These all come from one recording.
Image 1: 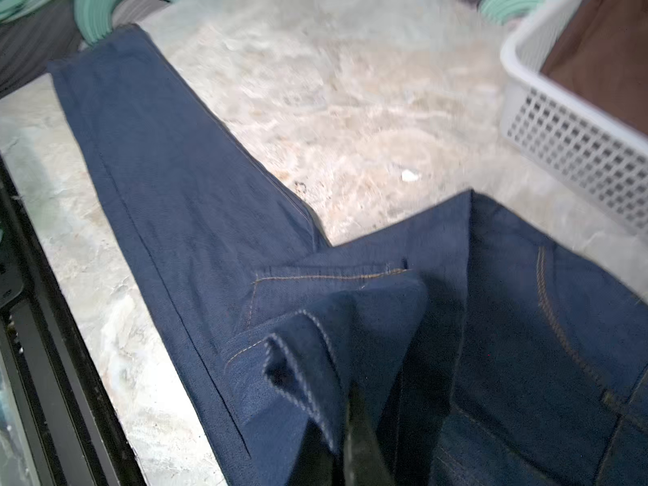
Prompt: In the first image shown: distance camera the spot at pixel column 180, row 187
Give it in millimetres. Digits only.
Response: 358

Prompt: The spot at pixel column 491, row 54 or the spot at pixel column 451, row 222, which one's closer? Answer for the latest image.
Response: spot at pixel column 451, row 222

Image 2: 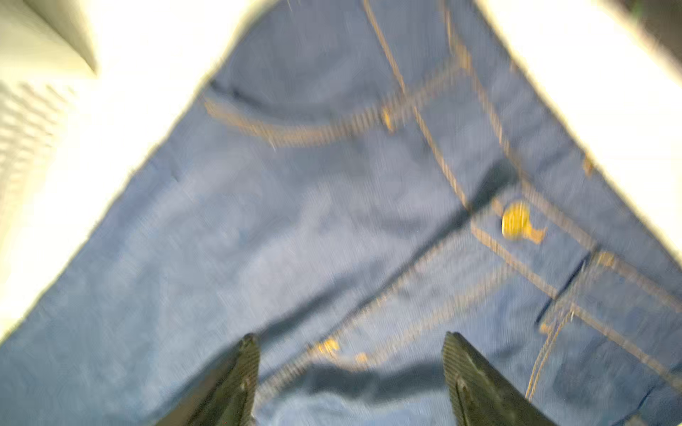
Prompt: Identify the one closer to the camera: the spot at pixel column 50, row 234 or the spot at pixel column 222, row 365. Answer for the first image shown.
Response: spot at pixel column 222, row 365

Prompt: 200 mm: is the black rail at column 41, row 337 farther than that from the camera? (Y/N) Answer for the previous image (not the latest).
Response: Y

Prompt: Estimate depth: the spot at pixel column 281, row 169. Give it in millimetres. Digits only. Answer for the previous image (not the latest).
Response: 361

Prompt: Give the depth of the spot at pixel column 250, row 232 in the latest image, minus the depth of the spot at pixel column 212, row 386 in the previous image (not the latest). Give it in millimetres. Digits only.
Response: -65

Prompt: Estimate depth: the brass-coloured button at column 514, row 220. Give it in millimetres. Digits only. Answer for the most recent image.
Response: 169

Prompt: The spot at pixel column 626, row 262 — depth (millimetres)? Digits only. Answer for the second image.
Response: 164

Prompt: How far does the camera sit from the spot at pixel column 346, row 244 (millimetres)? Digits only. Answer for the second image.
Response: 193

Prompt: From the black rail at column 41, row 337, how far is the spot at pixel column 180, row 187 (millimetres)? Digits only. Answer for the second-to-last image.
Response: 208

